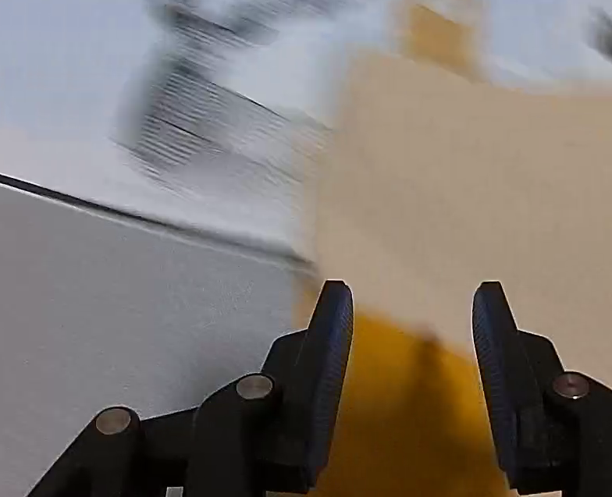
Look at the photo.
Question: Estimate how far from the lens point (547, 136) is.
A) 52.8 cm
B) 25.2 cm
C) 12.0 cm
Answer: B)

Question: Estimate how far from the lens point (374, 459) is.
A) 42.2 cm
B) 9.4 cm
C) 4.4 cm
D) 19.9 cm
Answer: D)

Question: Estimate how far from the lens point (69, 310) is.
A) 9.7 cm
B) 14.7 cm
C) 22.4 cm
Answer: C)

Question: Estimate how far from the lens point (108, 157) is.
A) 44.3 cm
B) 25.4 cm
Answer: B)

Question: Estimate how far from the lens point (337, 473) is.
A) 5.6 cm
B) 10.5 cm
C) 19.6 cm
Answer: C)

